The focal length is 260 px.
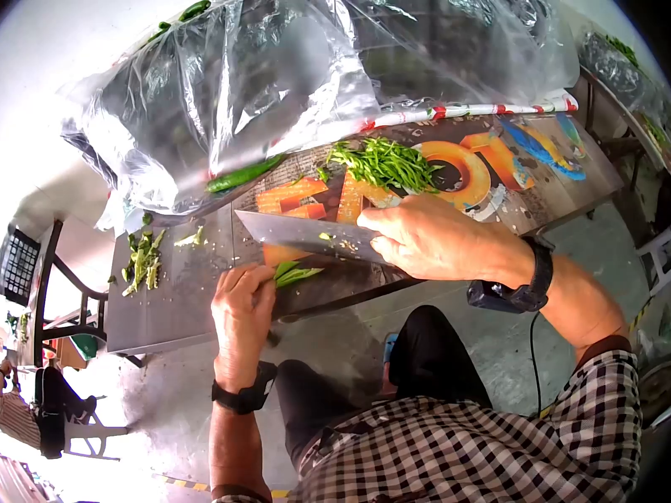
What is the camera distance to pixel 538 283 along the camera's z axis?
0.158m

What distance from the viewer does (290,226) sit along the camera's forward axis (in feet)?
0.877

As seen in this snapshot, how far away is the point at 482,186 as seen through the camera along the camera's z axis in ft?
1.113

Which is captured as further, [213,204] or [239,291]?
[213,204]

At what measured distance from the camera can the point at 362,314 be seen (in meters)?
1.004

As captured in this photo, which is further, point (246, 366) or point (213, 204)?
point (213, 204)

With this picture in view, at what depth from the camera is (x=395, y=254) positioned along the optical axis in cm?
22.3

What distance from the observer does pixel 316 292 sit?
0.315 m

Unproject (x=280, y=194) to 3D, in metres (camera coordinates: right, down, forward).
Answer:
(-0.086, -0.091, 0.393)

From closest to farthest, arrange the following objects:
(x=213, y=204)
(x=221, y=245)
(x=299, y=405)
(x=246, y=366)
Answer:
1. (x=246, y=366)
2. (x=221, y=245)
3. (x=213, y=204)
4. (x=299, y=405)

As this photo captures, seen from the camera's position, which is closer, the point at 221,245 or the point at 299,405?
the point at 221,245

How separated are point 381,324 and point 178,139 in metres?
0.917

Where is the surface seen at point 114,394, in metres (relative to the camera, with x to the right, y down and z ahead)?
(-1.403, 0.917, 0.989)

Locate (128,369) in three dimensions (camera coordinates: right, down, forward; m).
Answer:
(-1.243, 0.711, 1.059)

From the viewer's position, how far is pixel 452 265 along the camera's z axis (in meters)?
0.183

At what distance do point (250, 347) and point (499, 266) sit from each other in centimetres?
25.2

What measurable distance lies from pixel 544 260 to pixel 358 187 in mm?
272

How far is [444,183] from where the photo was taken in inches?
13.74

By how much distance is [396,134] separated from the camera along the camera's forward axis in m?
0.406

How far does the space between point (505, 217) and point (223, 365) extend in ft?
1.372

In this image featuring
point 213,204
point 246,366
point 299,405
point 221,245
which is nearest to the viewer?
point 246,366

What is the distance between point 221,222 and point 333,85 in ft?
0.892

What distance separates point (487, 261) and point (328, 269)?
194 mm
